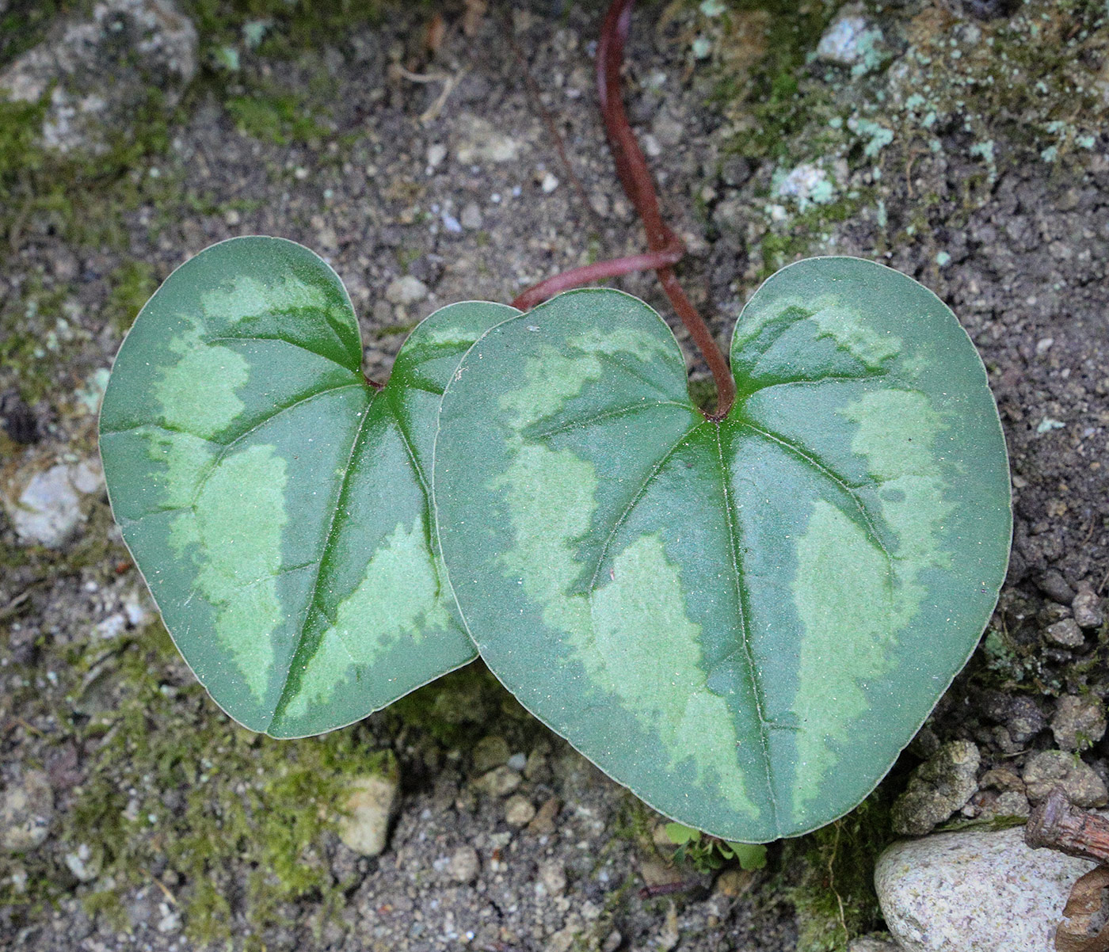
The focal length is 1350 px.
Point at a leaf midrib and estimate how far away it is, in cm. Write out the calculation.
Position in the image: (322, 557)
Edge pixels: (268, 727), (368, 388)
Span in the image = √((368 - 268)² + (727 - 388)²) = 353 px
Actual span ≈ 3.6 cm
Depth = focal length · actual span / span in the image = 1350 · 3.6 / 353 = 13.8 cm
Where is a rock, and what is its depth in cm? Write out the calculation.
Position in the image: (937, 788)
Edge pixels: (898, 832), (975, 746)
Span in the image = √((975 - 898)² + (832 - 746)²) = 115 px
Actual span ≈ 1.2 cm
Depth = focal length · actual span / span in the image = 1350 · 1.2 / 115 = 14.1 cm
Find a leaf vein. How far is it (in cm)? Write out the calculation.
Position in the image: (743, 632)
Edge pixels: (717, 429), (776, 828)
Span in the image = √((776 - 717)² + (828 - 429)²) = 403 px
Actual span ≈ 3.8 cm
Depth = focal length · actual span / span in the image = 1350 · 3.8 / 403 = 12.7 cm
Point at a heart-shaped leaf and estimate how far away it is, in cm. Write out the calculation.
Position in the image: (731, 538)
Edge pixels: (443, 538), (1006, 538)
Span in the image = 1006 - 443 = 563 px
Actual span ≈ 5.4 cm
Depth = focal length · actual span / span in the image = 1350 · 5.4 / 563 = 12.9 cm
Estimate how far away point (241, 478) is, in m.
0.14
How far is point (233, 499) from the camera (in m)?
0.14
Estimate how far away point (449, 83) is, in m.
0.18
